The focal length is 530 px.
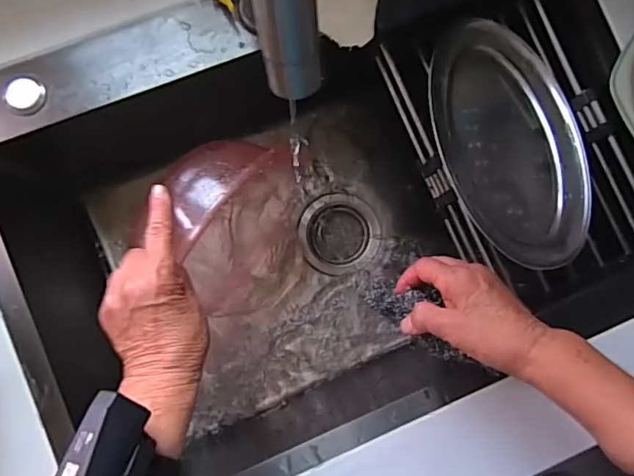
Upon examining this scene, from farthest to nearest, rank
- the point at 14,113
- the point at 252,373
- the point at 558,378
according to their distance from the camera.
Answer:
the point at 252,373 → the point at 14,113 → the point at 558,378

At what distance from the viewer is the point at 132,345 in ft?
1.382

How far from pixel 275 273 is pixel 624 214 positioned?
40.2 cm

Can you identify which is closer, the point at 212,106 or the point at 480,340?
the point at 480,340

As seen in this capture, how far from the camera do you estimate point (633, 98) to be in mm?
486

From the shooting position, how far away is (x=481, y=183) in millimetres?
522

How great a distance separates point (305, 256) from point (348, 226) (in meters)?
0.073

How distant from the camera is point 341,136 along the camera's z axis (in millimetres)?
699

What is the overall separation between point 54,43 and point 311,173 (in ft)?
1.024

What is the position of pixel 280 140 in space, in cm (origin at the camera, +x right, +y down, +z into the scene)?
(-4.6, -12.7, 69.6)

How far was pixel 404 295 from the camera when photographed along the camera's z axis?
1.446 feet

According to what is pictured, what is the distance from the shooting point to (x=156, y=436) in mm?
377

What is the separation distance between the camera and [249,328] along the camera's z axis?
0.662m

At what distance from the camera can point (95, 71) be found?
501mm

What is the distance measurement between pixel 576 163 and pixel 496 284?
8.72 inches

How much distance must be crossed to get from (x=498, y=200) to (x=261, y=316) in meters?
0.324

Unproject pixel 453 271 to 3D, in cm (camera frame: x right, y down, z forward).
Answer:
(10.8, 2.6, 40.6)

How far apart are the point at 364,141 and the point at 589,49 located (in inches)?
11.31

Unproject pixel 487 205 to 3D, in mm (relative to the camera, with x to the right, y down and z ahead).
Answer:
(169, -31, 510)

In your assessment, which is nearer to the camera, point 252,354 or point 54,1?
point 54,1

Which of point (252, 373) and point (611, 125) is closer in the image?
point (611, 125)

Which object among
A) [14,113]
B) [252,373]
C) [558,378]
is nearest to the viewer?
[558,378]

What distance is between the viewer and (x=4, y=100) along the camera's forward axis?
496 millimetres
